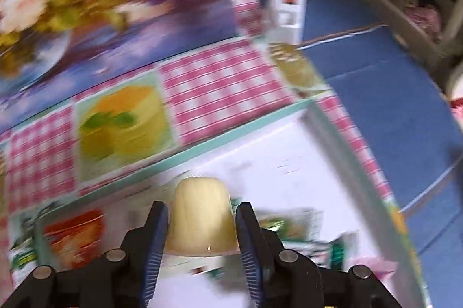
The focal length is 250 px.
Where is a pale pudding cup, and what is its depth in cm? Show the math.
Location: (201, 218)
Opposite edges: (201, 176), (201, 258)
Apparent size = 258 - 176 = 82 px
True size ~ 4.0 cm
Depth = focal length * true size / apparent size = 250 * 4.0 / 82 = 12.2 cm
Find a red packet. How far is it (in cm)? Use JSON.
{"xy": [72, 234], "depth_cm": 18.1}
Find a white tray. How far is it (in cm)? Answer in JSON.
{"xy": [296, 157], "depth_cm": 21.5}
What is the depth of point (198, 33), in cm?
28.8
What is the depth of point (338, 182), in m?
0.20
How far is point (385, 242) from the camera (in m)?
0.15
